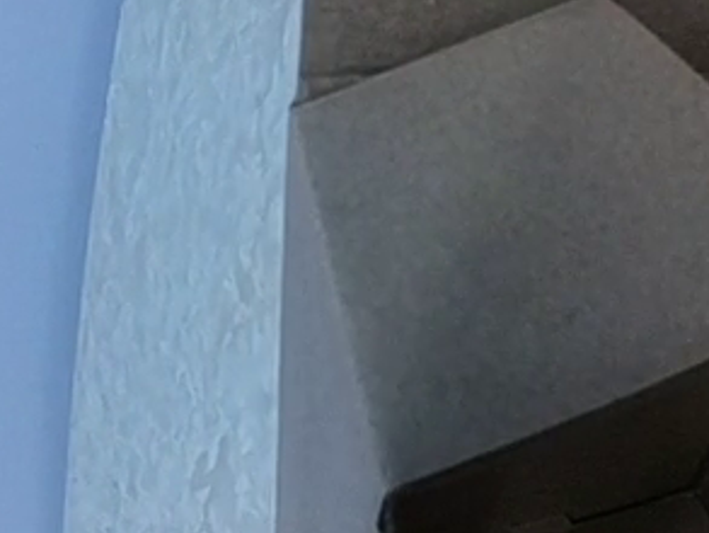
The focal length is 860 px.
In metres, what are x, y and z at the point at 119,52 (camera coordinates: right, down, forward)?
(-0.149, -0.136, 0.519)

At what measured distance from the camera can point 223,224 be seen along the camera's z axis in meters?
0.389

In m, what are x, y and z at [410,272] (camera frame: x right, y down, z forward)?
(0.005, 0.001, 0.081)

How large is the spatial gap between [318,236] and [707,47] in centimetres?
6.8

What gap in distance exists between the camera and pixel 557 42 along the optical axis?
3.94 inches

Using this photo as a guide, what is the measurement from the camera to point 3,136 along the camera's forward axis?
51.8 cm

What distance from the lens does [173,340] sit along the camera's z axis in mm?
430

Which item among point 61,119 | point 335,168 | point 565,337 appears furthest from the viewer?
point 61,119

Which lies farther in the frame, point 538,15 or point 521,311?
point 538,15

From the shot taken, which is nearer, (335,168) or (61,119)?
(335,168)

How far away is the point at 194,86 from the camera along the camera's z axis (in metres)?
0.424

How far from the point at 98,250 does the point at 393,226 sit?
0.473 m

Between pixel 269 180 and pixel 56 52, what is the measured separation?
0.253 meters

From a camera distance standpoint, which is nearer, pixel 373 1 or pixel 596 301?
pixel 596 301

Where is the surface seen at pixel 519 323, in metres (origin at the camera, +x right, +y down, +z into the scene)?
(0.014, 0.005, 0.073)

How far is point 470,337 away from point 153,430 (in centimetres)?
40.0

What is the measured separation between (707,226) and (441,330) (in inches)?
1.05

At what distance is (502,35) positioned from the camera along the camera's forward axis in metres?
0.104

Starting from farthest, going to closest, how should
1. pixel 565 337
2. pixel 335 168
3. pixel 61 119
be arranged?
pixel 61 119 → pixel 335 168 → pixel 565 337

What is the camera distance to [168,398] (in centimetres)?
43.0

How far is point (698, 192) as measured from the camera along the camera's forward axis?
3.06 inches

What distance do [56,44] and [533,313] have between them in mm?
520

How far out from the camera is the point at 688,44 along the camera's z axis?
4.51 inches
